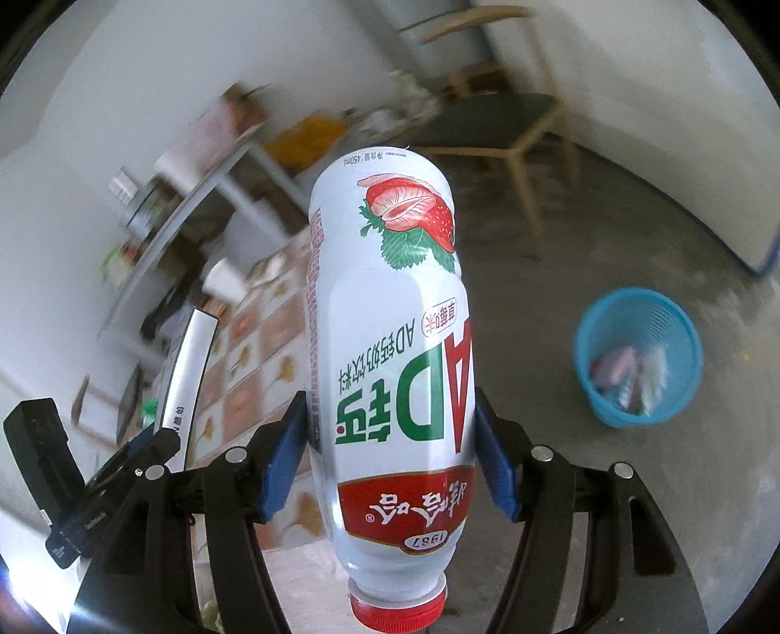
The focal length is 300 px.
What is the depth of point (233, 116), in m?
0.773
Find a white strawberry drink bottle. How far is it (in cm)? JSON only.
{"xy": [391, 395], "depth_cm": 8.7}
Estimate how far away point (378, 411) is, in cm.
8.7
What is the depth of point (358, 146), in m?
1.278
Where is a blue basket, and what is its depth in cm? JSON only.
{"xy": [640, 318], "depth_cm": 43.8}
